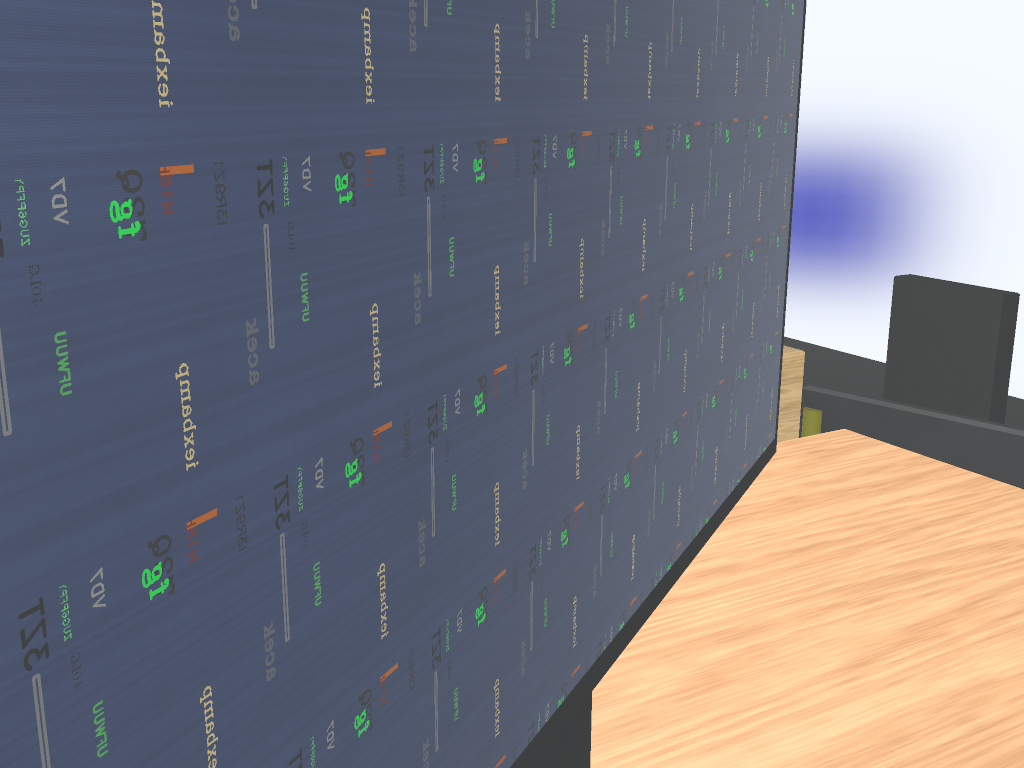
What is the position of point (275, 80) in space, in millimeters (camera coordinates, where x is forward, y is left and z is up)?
(190, 40, 52)

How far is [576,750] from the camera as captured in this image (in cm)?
40.5

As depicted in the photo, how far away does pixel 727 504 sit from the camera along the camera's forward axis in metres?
0.540

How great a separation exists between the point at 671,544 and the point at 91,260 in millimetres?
332

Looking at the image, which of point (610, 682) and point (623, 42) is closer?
point (623, 42)

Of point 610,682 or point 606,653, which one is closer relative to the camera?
point 606,653

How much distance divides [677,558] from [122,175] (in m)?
0.344

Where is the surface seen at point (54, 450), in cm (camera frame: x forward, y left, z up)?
(15.5, 6.4, -0.9)

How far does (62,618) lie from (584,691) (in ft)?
0.801

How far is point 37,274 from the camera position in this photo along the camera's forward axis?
149mm

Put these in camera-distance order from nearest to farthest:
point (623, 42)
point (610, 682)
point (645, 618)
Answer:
1. point (623, 42)
2. point (645, 618)
3. point (610, 682)

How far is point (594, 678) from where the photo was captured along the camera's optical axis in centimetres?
38.4

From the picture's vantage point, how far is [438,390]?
25.6 cm

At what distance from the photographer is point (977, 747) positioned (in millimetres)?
595

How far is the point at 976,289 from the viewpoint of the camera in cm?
304.5

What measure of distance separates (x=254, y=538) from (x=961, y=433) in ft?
4.463

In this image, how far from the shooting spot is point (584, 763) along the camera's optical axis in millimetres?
415

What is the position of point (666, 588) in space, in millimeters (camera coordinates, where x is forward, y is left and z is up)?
(456, -63, -84)

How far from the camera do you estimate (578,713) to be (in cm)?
40.3

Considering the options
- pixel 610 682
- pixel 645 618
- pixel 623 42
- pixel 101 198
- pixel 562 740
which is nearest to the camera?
pixel 101 198

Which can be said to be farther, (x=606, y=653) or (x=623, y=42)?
(x=606, y=653)

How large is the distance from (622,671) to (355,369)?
49.1 cm

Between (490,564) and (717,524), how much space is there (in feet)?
0.836
